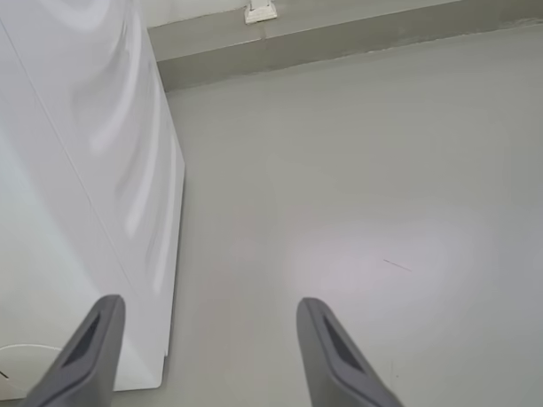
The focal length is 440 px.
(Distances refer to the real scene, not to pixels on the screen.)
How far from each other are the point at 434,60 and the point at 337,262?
1.599ft

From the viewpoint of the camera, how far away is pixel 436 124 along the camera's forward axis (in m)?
0.695

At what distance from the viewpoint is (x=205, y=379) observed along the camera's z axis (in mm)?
430

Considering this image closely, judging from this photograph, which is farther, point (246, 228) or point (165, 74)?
point (165, 74)

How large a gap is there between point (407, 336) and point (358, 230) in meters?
0.151

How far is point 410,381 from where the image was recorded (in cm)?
41.3

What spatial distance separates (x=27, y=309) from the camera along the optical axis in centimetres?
30.2

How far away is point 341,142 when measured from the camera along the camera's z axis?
0.692 m

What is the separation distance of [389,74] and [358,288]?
465 mm

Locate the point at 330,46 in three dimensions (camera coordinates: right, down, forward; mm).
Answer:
(107, -293, 864)

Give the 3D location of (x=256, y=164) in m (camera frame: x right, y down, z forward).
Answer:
(-0.023, -0.059, 0.680)

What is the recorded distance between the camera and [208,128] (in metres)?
0.775

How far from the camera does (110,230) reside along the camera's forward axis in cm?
33.3

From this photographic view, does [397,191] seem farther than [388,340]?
Yes

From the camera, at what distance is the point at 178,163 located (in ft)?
2.045

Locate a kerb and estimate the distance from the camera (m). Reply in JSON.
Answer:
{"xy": [428, 18], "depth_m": 0.858}

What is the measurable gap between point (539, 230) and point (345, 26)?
0.504 m

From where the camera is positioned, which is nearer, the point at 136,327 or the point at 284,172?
the point at 136,327
